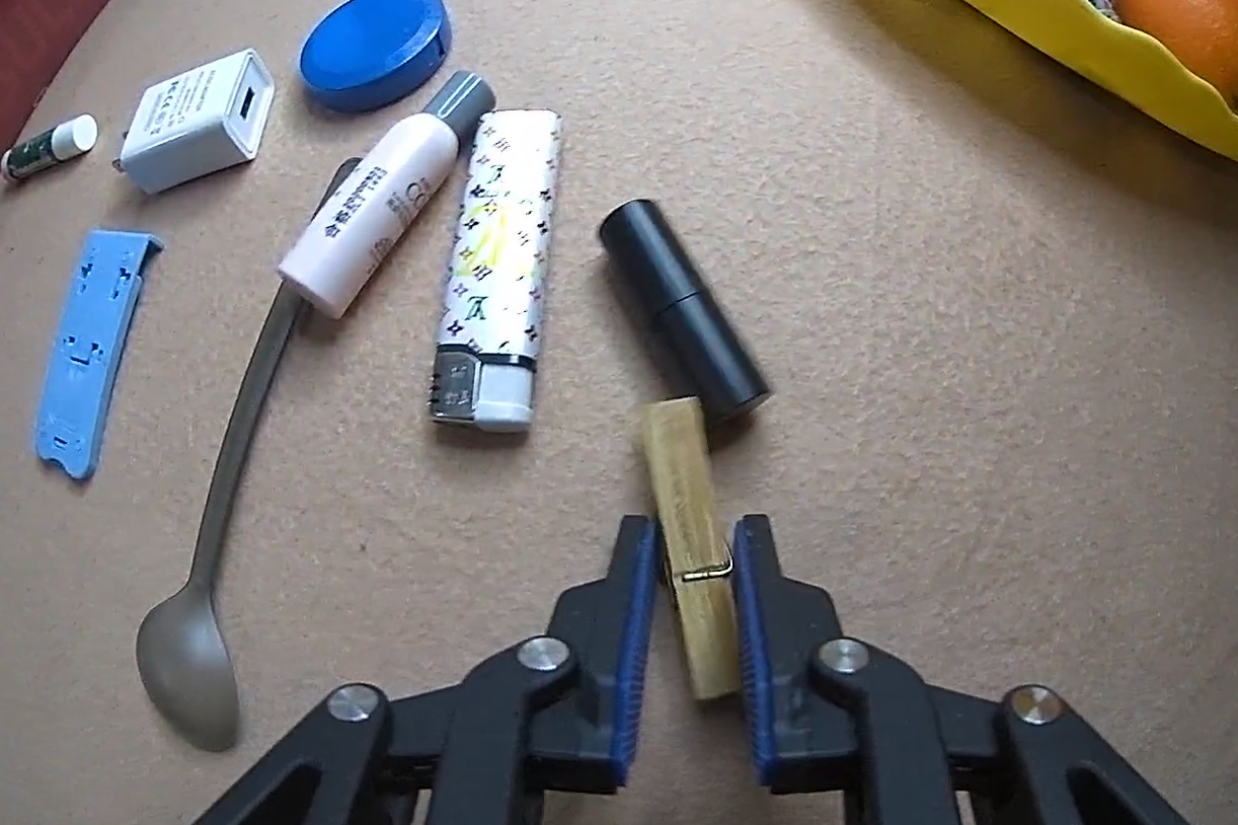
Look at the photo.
> If the arm adds an item to the right end of the row formed by the black cylindrical tube at (x=685, y=309) and the grey cap at (x=462, y=102), which one does it go next to, the black cylindrical tube at (x=685, y=309) or the grey cap at (x=462, y=102)?
the black cylindrical tube
> Should the camera swing left or right to bring the round blue lid at (x=376, y=48) toward the centre of the view?
left
> If I put my fingers on the left side of the white USB charger block at (x=199, y=122), from the camera's view, are they between the white USB charger block at (x=199, y=122) and the black cylindrical tube at (x=685, y=309)?
no
> Suppose the right side of the image were blacked out. Would the long metal spoon at (x=224, y=481) be hidden?
no
> After turning this image a quarter turn clockwise, is the brass spring at (x=705, y=574) above or below the patterned white lighter at (x=495, y=269)?
below
